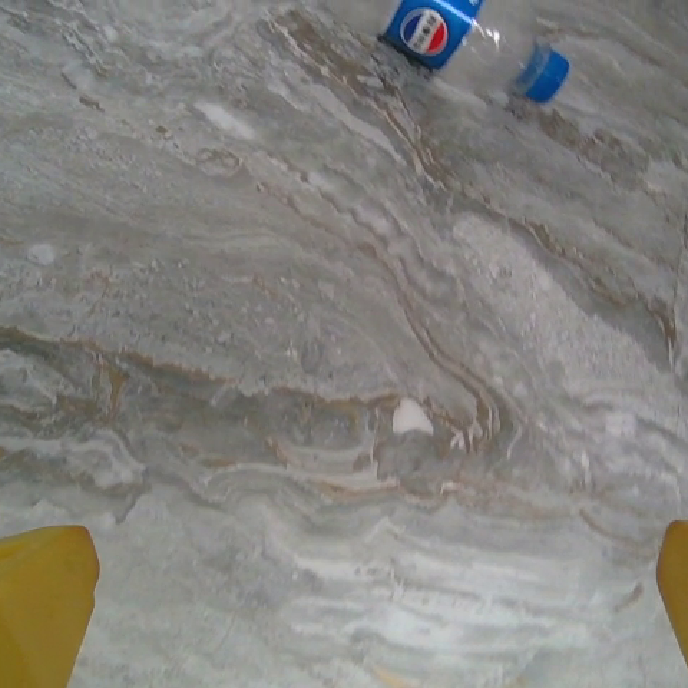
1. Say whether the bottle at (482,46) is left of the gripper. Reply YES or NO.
NO.
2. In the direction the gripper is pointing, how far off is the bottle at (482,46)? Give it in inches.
The bottle at (482,46): 11.8 in.
